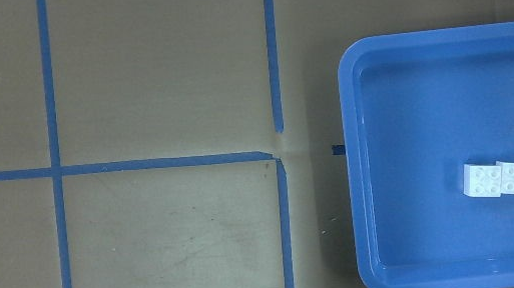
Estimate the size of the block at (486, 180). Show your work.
True size ≈ 3.6 cm
Endpoints: (464, 180), (500, 180)
Size in the image = 500 - 464 = 36 px
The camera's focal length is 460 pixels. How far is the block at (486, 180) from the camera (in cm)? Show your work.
Distance from the camera = focal length × true size / size in the image = 460 × 3.6 / 36 = 46.0 cm
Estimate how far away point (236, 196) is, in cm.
49.9
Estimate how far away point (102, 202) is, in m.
0.50
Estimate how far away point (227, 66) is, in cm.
49.5
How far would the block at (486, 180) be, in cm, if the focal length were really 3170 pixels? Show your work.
Distance from the camera = focal length × true size / size in the image = 3170 × 3.6 / 36 = 317.0 cm
